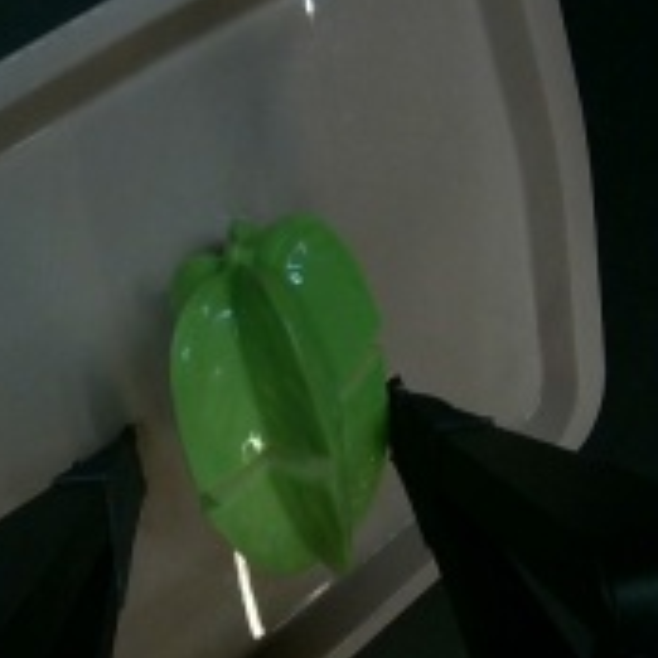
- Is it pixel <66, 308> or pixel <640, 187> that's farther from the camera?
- pixel <640, 187>
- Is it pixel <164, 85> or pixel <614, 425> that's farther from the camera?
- pixel <614, 425>
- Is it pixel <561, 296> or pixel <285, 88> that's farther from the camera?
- pixel <561, 296>
